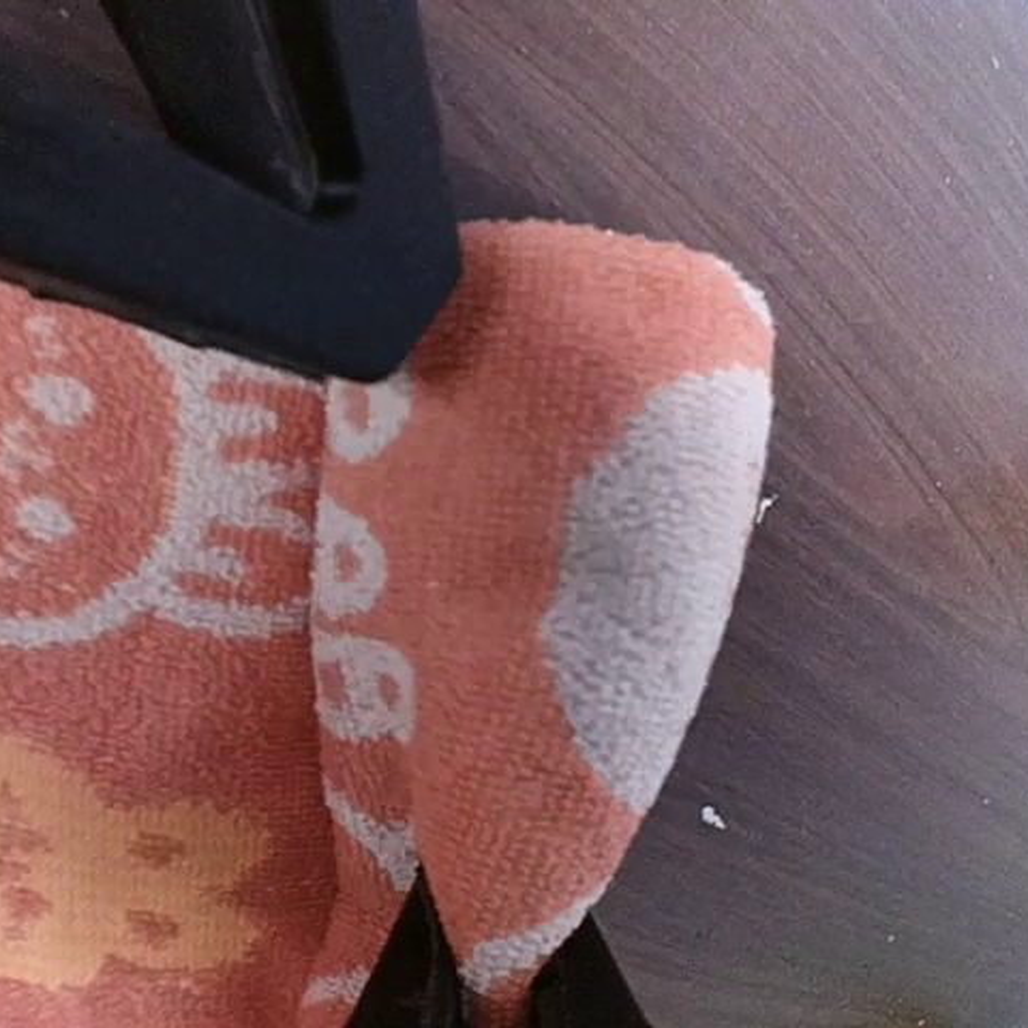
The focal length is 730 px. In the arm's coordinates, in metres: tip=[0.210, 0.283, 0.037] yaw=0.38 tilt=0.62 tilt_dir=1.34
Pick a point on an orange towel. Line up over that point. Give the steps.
Orange towel: pixel (200, 643)
Going straight down, the gripper lands at: (440, 842)
Gap right in the image ≈ -0.038 m
Gap up in the image ≈ 0.037 m
Image right, in the arm's axes = (cos(yaw), sin(yaw)) = (cos(0.38), sin(0.38)) = (0.929, 0.371)
Image up, in the arm's axes = (-sin(yaw), cos(yaw)) = (-0.371, 0.929)
Move = gap right * image right + gap up * image up = -0.038 * (0.929, 0.371) + 0.037 * (-0.371, 0.929) = (-0.049, 0.020) m
Target = tip + move = (0.210, 0.283) + (-0.049, 0.020) = (0.161, 0.303) m
Distance to move = sqrt((-0.049)^2 + 0.020^2) = 0.053 m
Already lined up (within 0.02 m)? 0.053 >= 0.02, so no
